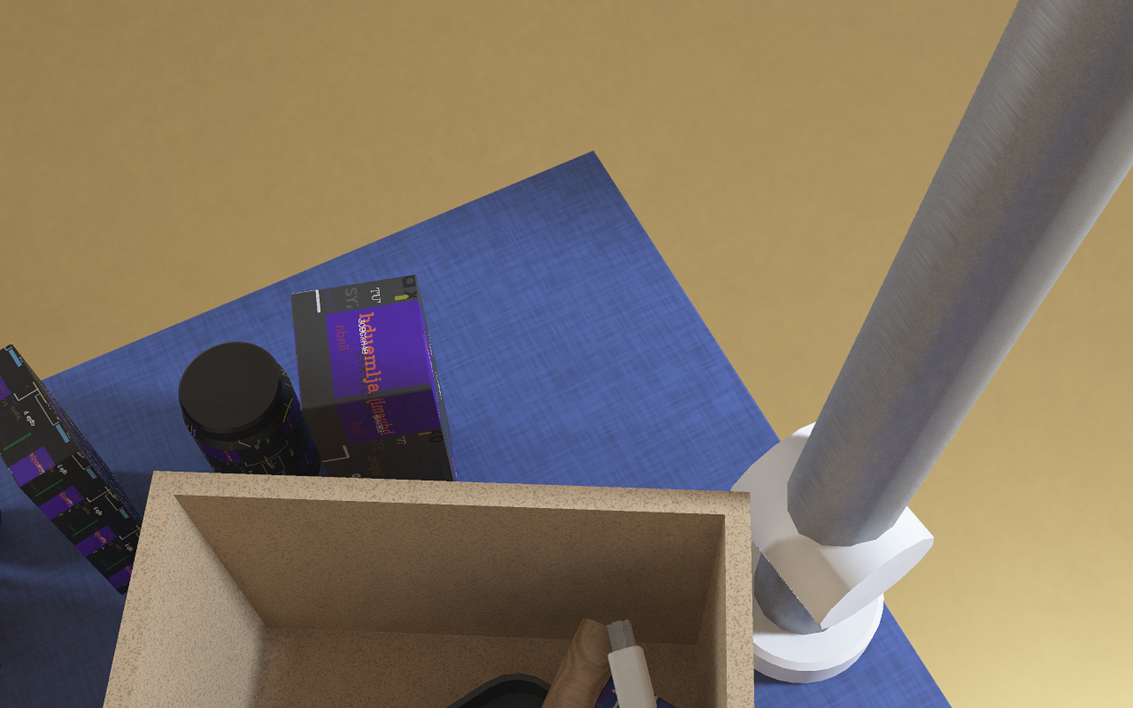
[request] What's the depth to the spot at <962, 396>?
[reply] 22.5 in
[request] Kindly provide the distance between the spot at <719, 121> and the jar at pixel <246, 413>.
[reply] 57.3 in
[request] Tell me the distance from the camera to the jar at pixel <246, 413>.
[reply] 31.5 in
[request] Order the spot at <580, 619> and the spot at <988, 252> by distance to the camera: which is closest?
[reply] the spot at <988, 252>
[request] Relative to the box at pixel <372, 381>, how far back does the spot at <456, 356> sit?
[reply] 9.1 in
